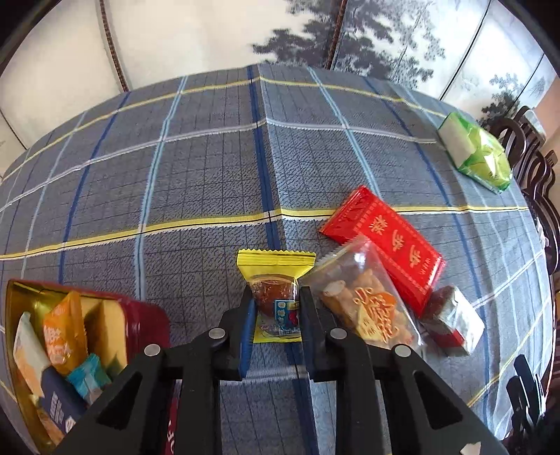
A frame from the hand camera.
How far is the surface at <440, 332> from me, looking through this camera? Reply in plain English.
Roughly 11.8 cm.

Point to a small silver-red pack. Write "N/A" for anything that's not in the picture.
<455, 322>

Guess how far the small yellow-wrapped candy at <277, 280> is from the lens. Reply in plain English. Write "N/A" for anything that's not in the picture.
Looks like 11.3 cm.

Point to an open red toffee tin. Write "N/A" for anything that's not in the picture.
<140, 315>

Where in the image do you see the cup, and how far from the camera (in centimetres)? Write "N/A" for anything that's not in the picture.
N/A

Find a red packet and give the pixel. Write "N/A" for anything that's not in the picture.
<385, 242>

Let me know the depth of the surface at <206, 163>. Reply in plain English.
17.8 cm or so.

